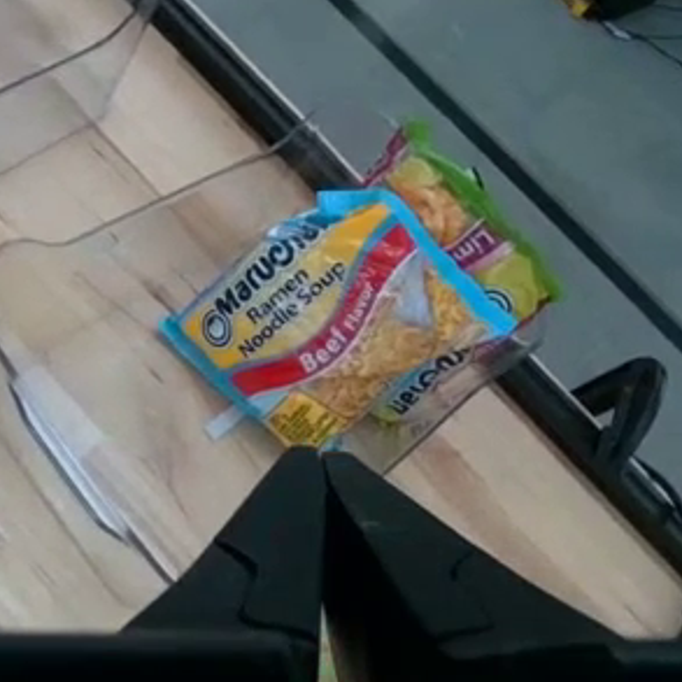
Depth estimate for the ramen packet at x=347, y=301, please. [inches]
About 14.4 in.
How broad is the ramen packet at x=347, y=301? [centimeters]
About 12.9 cm.
